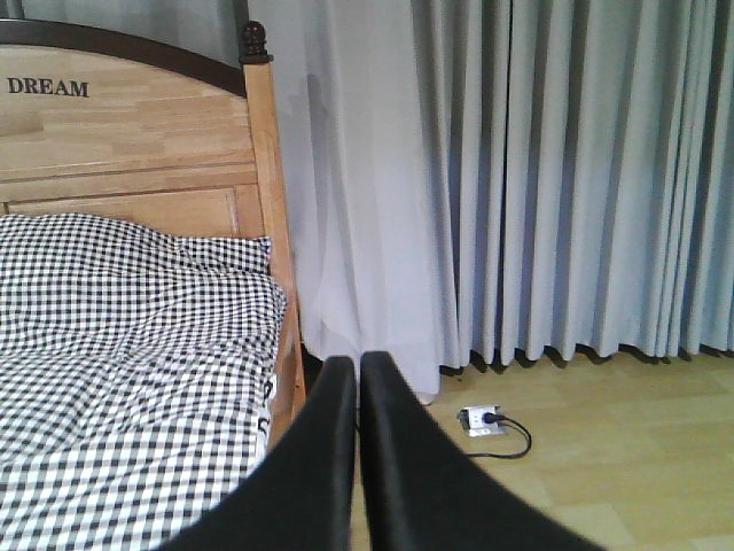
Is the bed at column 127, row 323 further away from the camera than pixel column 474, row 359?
no
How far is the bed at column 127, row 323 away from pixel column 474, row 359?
1.21 m or so.
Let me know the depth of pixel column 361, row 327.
It's about 1.63 m away.
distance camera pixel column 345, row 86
Close to 1.53 m.
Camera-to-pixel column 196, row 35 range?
Pixel column 196, row 35 sits about 1.50 m away.
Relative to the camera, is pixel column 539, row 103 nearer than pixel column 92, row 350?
no
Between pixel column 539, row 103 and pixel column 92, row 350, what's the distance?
I'd say 1.35 m.
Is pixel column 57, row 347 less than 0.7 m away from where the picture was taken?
no
